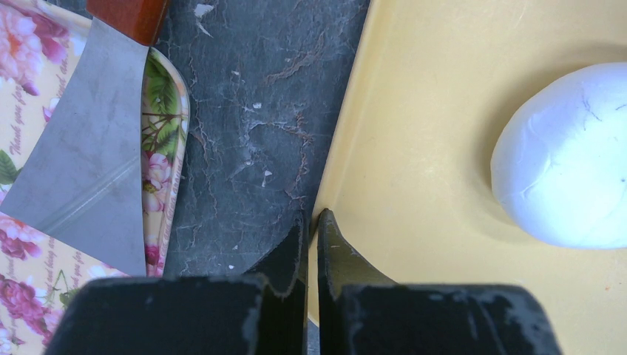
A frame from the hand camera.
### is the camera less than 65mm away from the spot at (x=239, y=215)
no

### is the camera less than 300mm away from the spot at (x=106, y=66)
yes

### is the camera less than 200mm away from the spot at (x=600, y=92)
yes

